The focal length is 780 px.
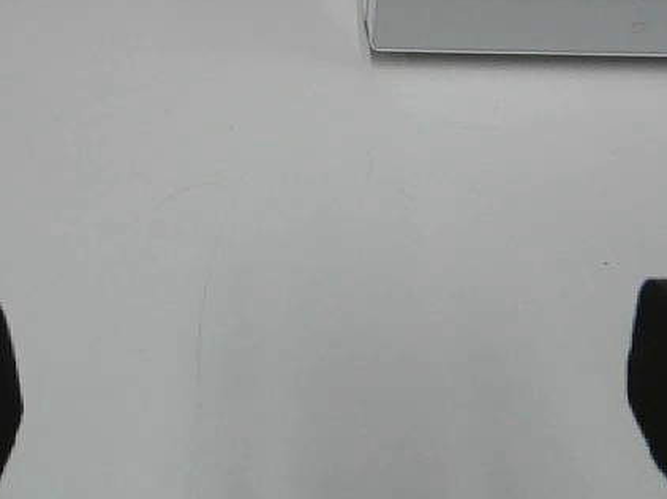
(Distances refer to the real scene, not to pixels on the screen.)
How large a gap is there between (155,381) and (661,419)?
302 millimetres

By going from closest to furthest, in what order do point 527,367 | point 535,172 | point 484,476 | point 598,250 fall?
point 484,476 → point 527,367 → point 598,250 → point 535,172

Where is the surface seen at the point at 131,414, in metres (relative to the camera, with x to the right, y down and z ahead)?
(-0.094, 0.077, 0.375)

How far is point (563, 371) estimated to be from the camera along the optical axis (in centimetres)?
39.7

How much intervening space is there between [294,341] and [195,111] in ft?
0.59

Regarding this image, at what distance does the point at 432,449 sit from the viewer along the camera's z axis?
0.37 meters

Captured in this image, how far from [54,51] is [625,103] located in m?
0.39

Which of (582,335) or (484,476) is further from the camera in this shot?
(582,335)

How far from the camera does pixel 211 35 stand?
0.54 metres

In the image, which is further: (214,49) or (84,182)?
(214,49)

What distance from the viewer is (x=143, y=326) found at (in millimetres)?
403

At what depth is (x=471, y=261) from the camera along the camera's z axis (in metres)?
0.43

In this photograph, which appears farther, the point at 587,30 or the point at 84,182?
the point at 587,30

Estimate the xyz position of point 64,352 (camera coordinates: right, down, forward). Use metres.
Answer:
(-0.133, 0.051, 0.392)

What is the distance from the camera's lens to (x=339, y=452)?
0.37m

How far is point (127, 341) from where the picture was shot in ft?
1.30

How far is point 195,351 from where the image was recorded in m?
0.40

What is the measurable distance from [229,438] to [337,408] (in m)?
0.05

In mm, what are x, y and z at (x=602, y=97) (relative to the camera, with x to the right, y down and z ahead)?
(179, -102, 516)

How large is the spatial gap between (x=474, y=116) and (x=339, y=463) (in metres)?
0.25

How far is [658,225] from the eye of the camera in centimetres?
45.4

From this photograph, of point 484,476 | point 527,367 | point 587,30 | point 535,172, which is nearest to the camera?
point 484,476

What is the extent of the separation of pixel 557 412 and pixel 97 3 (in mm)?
420
